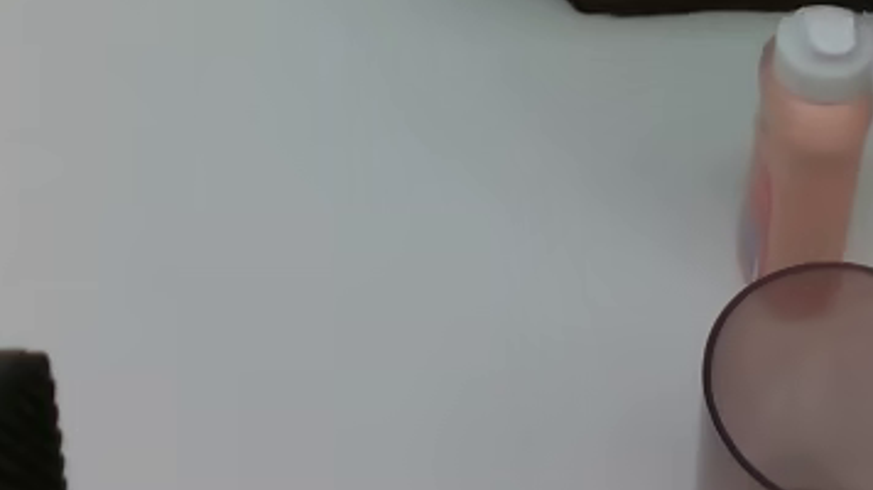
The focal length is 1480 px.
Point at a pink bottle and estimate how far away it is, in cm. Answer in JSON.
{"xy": [815, 77], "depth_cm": 41.6}
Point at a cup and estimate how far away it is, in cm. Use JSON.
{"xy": [847, 385], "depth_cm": 41.2}
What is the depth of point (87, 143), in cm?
54.6
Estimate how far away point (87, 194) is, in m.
0.530
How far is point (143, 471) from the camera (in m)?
0.458
